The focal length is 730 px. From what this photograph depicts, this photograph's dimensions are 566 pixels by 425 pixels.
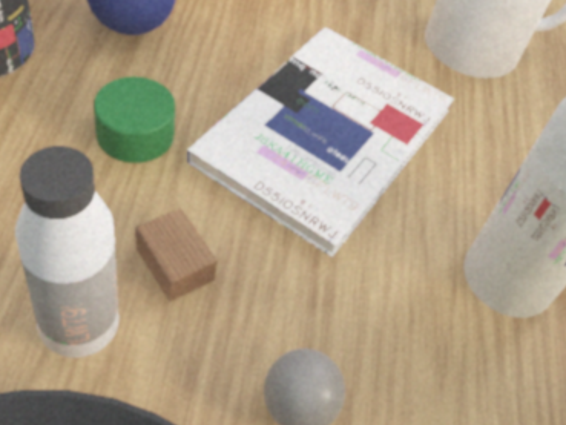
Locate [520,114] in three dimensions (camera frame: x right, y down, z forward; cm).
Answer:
(18.6, -7.7, 56.9)

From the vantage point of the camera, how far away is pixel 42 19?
554mm

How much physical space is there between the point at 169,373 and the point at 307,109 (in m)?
0.213

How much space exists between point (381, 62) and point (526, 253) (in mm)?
213

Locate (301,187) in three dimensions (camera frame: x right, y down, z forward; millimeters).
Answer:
(12, -16, 476)

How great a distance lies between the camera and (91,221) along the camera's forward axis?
1.065 ft

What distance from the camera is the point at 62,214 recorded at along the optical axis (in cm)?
30.8

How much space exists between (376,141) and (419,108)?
5.2cm

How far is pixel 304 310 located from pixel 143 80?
0.616ft

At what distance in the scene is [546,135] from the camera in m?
0.373

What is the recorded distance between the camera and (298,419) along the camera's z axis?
369 millimetres

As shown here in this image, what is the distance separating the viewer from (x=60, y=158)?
1.028 ft

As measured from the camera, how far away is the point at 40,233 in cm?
31.9

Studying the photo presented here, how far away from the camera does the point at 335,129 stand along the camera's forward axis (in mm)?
512

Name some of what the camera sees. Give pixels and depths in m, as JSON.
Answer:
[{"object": "bottle", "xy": [68, 252], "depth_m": 0.325}, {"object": "book", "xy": [321, 138], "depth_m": 0.505}]
